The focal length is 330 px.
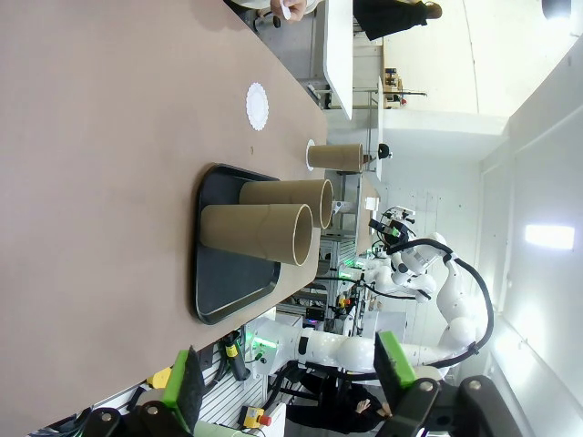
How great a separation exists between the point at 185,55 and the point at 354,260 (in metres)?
2.669

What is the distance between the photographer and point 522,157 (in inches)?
122.91

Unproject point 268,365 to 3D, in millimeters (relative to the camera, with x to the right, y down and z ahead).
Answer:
(-80, 470, 1028)

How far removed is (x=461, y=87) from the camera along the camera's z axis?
344.8 cm

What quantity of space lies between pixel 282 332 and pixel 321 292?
1747mm

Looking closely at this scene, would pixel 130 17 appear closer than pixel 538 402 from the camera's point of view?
Yes

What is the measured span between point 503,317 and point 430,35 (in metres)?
3.608

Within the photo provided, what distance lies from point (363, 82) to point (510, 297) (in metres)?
3.103

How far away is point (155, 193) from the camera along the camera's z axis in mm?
395

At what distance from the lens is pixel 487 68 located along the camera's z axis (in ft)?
10.832

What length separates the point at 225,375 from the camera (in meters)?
0.883

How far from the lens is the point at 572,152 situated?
2.149 metres

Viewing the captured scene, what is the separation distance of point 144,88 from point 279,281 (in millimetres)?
594

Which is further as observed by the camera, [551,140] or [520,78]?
[520,78]

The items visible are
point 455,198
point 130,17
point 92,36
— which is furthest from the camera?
point 455,198

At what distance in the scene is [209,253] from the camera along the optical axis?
0.525m

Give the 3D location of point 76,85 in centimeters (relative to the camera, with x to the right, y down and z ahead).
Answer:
(-21.4, -13.7, 25.7)

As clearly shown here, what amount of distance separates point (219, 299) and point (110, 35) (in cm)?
44.5

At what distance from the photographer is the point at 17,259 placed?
220 mm

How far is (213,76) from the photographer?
0.480 m

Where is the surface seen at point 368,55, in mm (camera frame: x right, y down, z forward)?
(957, -2126, 3719)

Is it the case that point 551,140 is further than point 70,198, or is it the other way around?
point 551,140

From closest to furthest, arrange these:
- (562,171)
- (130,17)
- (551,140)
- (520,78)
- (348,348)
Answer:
(130,17)
(348,348)
(562,171)
(551,140)
(520,78)
